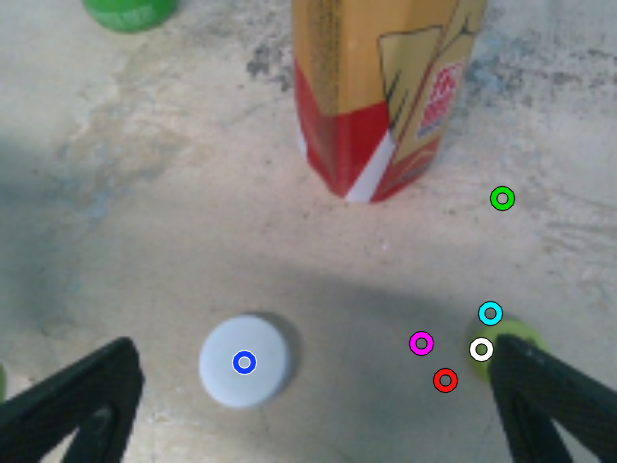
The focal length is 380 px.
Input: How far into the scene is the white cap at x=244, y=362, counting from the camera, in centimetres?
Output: 16.5 centimeters
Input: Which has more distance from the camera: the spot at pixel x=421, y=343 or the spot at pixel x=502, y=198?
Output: the spot at pixel x=502, y=198
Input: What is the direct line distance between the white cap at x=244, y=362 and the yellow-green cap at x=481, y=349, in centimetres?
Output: 10.4 centimeters
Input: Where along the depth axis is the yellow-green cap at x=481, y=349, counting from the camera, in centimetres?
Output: 16.4 centimeters
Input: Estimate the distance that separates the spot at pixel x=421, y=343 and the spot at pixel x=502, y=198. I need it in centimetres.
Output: 9.4 centimeters
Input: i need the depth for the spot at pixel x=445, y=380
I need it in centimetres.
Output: 16.8 centimeters
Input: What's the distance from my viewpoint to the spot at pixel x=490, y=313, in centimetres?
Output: 17.9 centimeters
